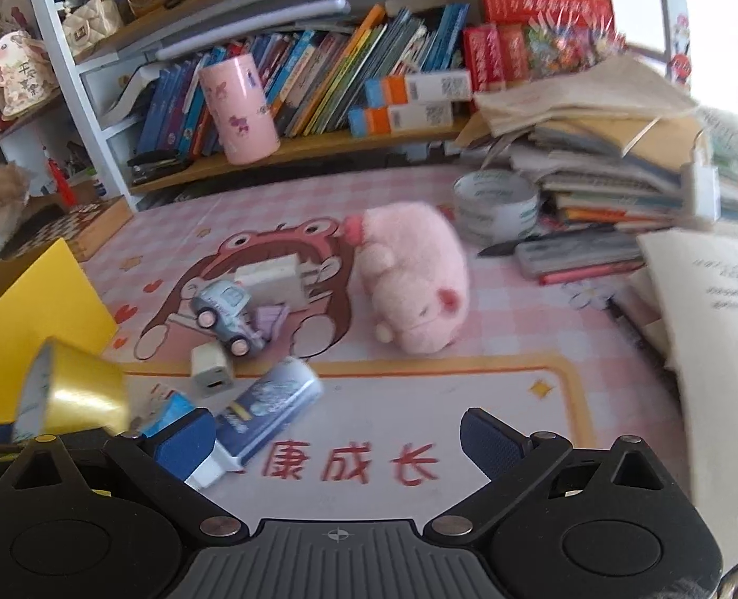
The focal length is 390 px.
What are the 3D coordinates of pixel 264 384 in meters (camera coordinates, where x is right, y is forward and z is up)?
(-0.060, 0.219, -0.049)

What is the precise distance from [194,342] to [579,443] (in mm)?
296

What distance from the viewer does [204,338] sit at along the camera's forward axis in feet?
1.020

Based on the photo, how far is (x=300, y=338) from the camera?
291 mm

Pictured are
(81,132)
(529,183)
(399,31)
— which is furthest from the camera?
(81,132)

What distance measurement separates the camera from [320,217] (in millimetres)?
442

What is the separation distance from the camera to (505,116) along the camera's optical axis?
33.7 cm

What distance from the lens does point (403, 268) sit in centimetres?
24.1

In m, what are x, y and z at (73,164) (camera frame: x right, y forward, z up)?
(-0.737, 0.749, 0.359)

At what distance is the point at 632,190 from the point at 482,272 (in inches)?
7.00

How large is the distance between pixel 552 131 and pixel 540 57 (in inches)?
7.97

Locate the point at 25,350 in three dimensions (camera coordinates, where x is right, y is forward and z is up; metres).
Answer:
(-0.281, 0.230, -0.038)

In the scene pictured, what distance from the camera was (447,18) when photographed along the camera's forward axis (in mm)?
457

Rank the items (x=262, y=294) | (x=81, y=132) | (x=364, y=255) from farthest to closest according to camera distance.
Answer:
(x=81, y=132)
(x=262, y=294)
(x=364, y=255)

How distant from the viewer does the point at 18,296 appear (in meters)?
0.226

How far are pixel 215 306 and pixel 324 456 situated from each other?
0.122 metres

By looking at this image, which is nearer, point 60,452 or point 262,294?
point 60,452

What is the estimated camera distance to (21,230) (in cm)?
62.3

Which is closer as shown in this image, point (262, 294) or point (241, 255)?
point (262, 294)

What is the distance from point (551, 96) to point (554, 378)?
28.7 centimetres

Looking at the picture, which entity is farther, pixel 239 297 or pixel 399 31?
pixel 399 31

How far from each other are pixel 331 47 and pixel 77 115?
0.457 m

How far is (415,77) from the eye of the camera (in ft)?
1.533
